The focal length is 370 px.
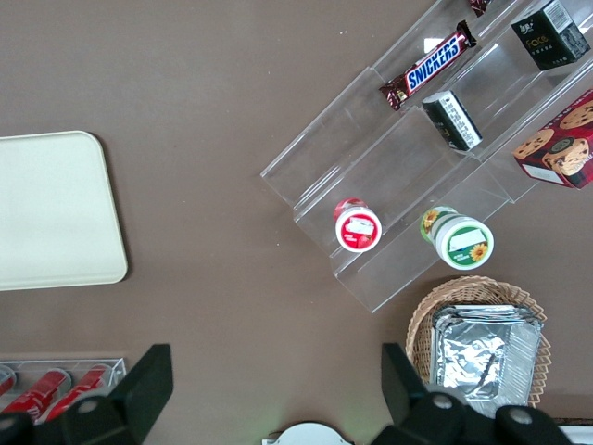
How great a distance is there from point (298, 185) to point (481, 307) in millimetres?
351

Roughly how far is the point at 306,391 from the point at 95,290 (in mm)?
425

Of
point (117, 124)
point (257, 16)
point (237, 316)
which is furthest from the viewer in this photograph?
point (237, 316)

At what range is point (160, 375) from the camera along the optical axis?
13.0 centimetres

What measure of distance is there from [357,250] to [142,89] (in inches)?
16.33

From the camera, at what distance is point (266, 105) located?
565mm

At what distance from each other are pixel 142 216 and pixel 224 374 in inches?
12.97

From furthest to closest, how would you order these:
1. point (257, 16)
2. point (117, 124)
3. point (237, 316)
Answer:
1. point (237, 316)
2. point (117, 124)
3. point (257, 16)

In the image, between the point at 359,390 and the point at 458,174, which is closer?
the point at 458,174

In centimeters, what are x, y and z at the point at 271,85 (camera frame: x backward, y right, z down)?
(-55.7, -4.7, -20.3)

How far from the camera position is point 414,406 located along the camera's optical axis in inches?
3.96

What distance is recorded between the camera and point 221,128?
0.575 meters

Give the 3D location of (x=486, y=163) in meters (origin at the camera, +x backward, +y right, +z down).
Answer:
(-0.566, 0.283, -0.086)

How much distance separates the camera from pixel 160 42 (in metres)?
0.545

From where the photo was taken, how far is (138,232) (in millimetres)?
624

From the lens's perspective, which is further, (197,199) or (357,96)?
(197,199)

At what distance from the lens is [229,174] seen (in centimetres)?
59.4

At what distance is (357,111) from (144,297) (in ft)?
1.584

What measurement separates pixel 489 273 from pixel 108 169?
655 mm

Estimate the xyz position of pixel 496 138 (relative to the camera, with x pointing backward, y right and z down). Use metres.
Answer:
(-0.560, 0.294, -0.123)

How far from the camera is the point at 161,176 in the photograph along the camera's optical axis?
1.962 ft

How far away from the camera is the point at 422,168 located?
58.9 cm

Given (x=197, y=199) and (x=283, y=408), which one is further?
(x=283, y=408)
